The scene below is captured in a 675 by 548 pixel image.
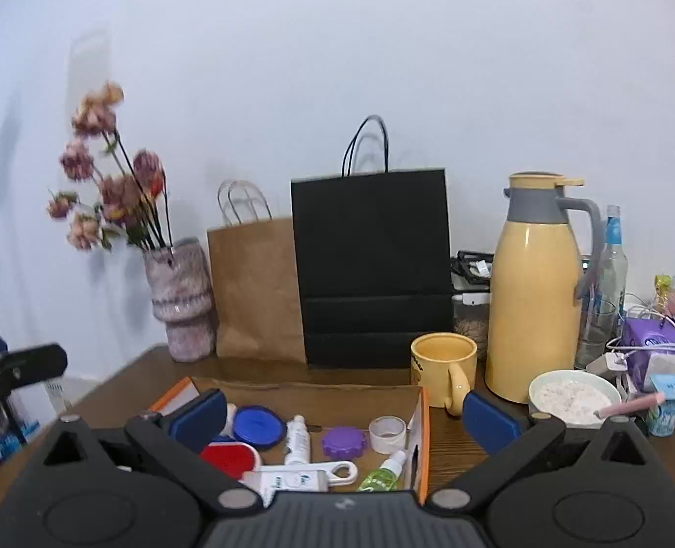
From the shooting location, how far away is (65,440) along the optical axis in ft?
0.208

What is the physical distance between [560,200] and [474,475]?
438mm

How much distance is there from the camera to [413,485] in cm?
28.1

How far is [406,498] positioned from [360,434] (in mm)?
382

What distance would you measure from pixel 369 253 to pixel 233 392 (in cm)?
29.4

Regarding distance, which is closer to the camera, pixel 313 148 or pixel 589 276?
pixel 589 276

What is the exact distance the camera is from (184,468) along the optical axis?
2.39 inches

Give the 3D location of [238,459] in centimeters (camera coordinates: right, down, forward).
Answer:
(-10.9, 19.9, 34.6)

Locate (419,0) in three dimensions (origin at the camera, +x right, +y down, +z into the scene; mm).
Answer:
(152, -539, 545)

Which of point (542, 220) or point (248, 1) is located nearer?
point (542, 220)

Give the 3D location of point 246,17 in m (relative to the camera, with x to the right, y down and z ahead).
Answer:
(-0.196, -0.553, 0.616)

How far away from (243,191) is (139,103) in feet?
1.234

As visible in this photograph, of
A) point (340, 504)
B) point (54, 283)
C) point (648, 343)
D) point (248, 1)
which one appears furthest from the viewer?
point (54, 283)

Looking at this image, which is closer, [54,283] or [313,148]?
[313,148]

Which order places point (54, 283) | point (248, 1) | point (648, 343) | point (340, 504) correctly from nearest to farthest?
point (340, 504) → point (648, 343) → point (248, 1) → point (54, 283)

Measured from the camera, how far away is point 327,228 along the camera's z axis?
0.583 m

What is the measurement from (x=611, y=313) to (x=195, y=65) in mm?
980

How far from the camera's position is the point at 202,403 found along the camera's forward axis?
0.354 ft

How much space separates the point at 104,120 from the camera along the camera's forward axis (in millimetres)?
423

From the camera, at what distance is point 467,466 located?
343mm

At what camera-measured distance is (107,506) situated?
0.043 m

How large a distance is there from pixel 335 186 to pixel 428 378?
32.2 centimetres

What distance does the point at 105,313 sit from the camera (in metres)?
0.872
